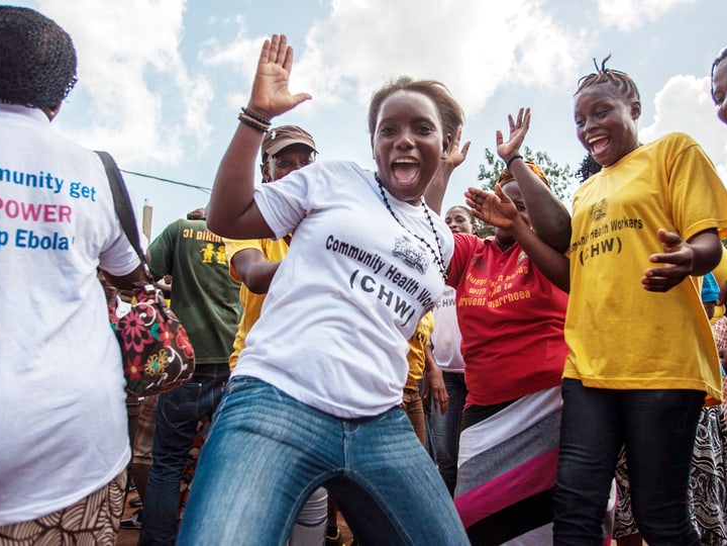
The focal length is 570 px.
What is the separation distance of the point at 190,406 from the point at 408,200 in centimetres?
232

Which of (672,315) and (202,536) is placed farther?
(672,315)

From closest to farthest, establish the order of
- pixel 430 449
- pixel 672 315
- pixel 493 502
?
pixel 672 315
pixel 493 502
pixel 430 449

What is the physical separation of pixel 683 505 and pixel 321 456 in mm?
1493

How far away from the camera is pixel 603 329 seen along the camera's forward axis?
89.5 inches

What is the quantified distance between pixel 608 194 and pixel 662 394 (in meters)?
0.87

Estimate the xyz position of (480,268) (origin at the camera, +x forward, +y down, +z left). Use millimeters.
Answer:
(3090, -25, -641)

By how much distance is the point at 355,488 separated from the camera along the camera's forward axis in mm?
1625

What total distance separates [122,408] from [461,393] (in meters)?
3.00

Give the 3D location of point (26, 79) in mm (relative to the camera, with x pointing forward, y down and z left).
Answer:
(1611, -522, 904)

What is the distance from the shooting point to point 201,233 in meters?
4.18

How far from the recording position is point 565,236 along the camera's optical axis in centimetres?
269

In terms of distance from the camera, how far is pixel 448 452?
4048 millimetres

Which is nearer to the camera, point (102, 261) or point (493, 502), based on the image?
point (102, 261)

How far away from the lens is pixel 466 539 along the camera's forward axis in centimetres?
169

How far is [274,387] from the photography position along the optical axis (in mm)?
1590

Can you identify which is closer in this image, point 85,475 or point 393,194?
point 85,475

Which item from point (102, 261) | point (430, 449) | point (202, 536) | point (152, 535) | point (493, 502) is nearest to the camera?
point (202, 536)

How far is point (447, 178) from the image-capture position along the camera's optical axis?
8.70 feet

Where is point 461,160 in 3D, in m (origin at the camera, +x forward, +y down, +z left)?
(2.77, -0.55, -0.48)

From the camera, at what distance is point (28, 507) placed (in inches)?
54.7

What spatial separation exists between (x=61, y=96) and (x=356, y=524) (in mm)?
1524

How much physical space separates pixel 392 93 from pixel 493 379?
1417 millimetres
